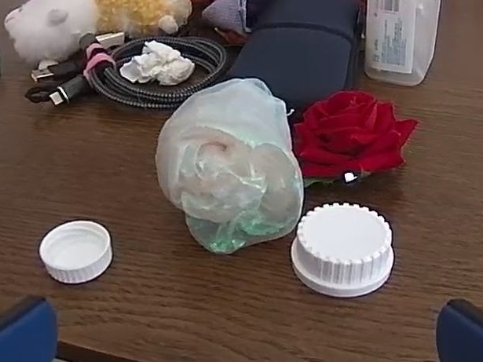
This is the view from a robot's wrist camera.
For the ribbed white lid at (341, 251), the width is 3.9cm.
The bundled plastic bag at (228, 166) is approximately 5.3cm in width.
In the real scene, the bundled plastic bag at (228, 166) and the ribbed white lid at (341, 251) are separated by 5.4cm, point to point.
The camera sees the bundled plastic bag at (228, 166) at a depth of 22.3cm.
